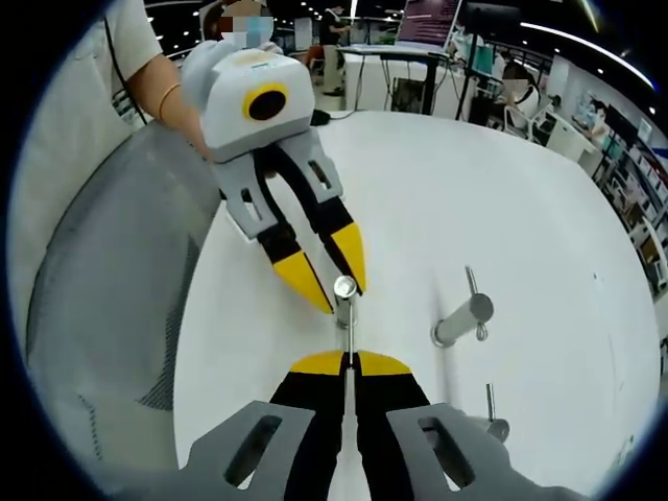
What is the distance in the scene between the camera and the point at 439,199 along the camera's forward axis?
262 millimetres

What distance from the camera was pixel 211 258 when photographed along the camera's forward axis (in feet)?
0.69

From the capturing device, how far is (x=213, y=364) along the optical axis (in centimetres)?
14.8

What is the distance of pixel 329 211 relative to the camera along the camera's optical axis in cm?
14.6

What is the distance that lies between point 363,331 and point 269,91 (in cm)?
17.8

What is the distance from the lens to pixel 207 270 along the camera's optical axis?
7.94 inches

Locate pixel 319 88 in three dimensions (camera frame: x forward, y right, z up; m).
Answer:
(2.996, -0.440, 2.850)

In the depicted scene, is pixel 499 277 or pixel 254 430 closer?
pixel 254 430

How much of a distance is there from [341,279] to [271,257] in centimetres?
4.5

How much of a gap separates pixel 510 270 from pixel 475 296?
0.443 feet

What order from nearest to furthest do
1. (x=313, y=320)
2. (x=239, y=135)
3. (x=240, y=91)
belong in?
(x=240, y=91) → (x=239, y=135) → (x=313, y=320)

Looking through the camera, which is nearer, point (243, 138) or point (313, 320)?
point (243, 138)

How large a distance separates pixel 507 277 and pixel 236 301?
28.1cm

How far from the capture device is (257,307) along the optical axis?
0.595ft

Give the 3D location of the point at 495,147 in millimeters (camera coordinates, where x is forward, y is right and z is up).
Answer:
(379, 345, 246)

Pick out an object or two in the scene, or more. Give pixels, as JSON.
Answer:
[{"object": "thin cotter pin", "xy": [351, 332]}]

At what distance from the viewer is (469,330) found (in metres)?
0.12

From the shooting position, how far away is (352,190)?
268mm
